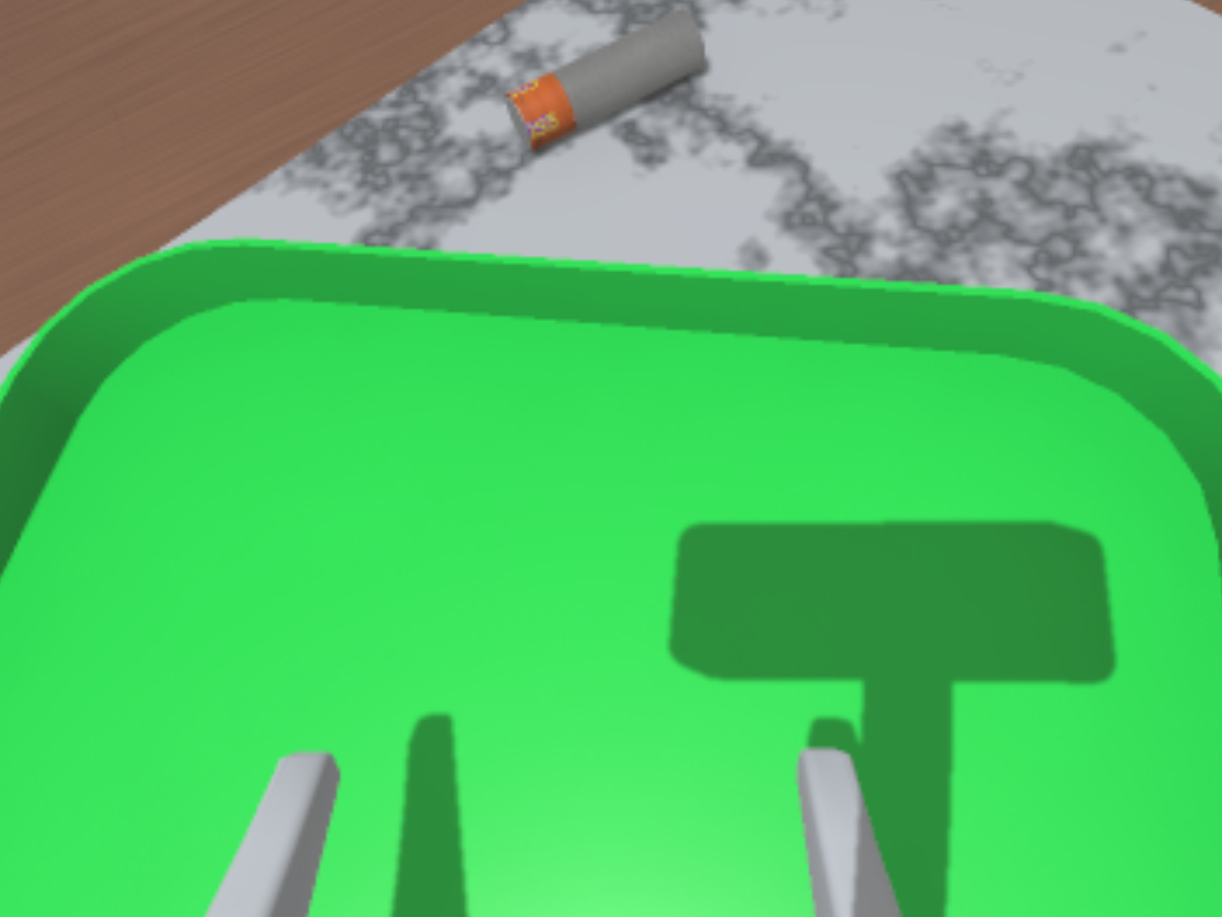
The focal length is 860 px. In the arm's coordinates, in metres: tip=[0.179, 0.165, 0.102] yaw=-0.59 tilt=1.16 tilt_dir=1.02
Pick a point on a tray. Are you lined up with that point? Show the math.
Tray: at (557, 818)
Where the gripper would land if lowered straight down: (600, 788)
Error right in the image ≈ -0.007 m
Error up in the image ≈ -0.005 m
Image right, in the arm's axes = (cos(yaw), sin(yaw)) = (cos(-0.59), sin(-0.59)) = (0.831, -0.556)
Image up, in the arm's axes = (-sin(yaw), cos(yaw)) = (0.556, 0.831)
Move = error right × image right + error up × image up = -0.007 × (0.831, -0.556) + (-0.005) × (0.556, 0.831) = (-0.009, 0.000) m
Goal = tip + move = (0.179, 0.165) + (-0.009, 0.000) = (0.170, 0.165) m
Distance to move = √((-0.009)² + 0.000²) = 0.009 m
Lined up (within 0.02 m)? 0.009 < 0.02, so yes
